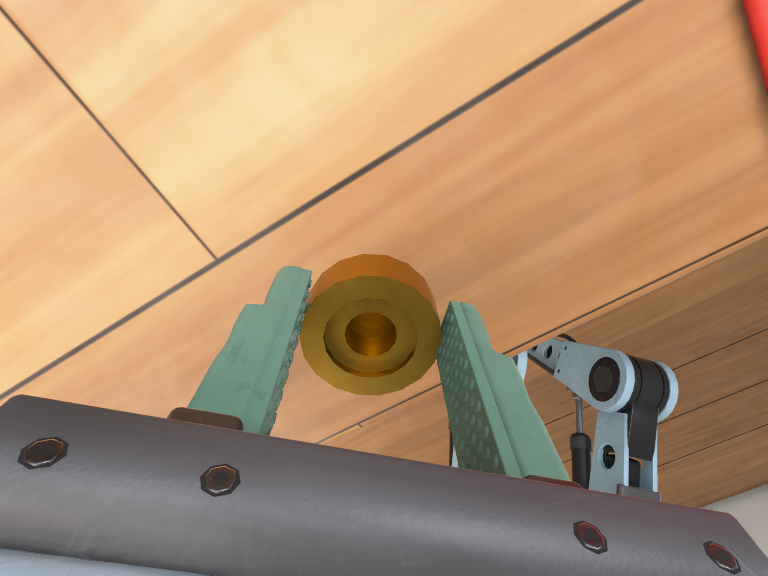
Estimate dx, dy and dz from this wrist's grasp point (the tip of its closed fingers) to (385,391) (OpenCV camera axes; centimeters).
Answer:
(0.3, 3.0, 0.6)

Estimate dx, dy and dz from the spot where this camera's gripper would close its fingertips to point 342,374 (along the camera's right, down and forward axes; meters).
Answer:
(-0.012, 0.023, 0.002)

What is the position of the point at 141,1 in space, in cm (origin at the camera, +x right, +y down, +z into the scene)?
(-9.4, -11.1, 17.0)

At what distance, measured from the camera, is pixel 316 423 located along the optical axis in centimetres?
27.3

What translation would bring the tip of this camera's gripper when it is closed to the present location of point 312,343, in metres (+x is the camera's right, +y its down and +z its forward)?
(-0.021, 0.011, -0.004)

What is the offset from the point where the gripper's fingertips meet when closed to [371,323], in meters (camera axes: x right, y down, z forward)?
(-0.002, 0.006, 0.010)

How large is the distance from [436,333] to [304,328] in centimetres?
4.4

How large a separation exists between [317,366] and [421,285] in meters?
0.046

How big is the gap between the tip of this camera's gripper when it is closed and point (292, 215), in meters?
0.083

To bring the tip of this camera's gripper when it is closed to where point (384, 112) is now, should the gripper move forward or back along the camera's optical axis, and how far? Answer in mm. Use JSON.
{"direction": "forward", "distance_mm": 39}

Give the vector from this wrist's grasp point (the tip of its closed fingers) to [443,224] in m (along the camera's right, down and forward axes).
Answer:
(0.032, -0.039, 0.063)

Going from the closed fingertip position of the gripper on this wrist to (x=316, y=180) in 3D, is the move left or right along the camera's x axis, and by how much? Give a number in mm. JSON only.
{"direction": "left", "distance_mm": 28}

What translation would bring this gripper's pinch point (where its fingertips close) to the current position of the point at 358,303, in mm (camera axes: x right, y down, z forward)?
(-6, -2, -7)

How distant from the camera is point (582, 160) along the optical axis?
203 millimetres

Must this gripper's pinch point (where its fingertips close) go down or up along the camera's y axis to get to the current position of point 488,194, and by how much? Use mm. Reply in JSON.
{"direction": "up", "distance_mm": 52}

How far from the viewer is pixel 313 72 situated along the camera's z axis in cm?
18.3

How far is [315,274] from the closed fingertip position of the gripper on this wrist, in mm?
81

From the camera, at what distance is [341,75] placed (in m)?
0.184

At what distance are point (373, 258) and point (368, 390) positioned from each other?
4.7cm

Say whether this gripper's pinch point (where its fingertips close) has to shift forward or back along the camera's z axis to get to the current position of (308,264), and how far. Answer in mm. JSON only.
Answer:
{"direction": "forward", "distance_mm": 71}
